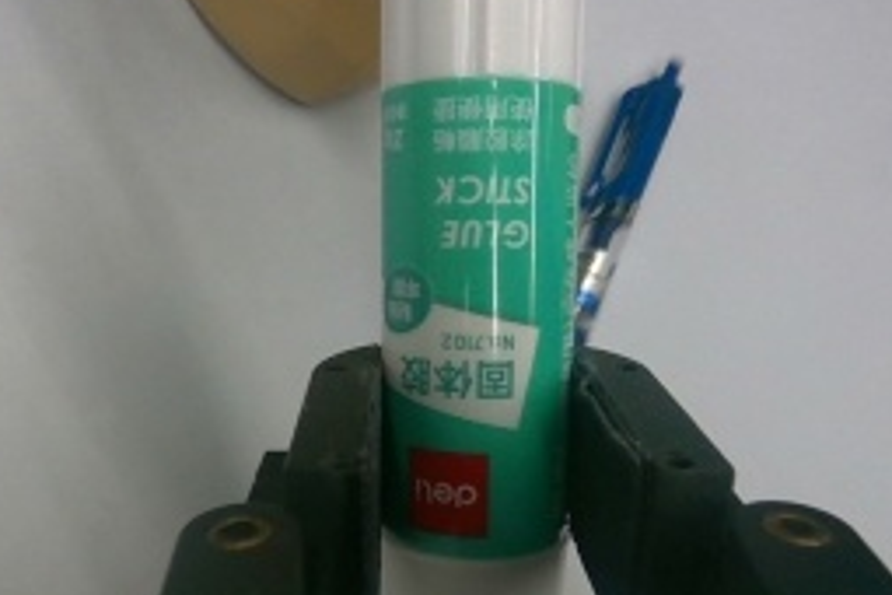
(1) Grasp planning: width of the green label?
Solution: 0.019 metres
(2) What's the distance from my viewpoint to the green label?
[A] 0.074 metres
[B] 0.047 metres
Solution: A
(3) Give an estimate of the overall length of the green label.
[A] 0.013 metres
[B] 0.093 metres
[C] 0.026 metres
[D] 0.049 metres
Solution: D
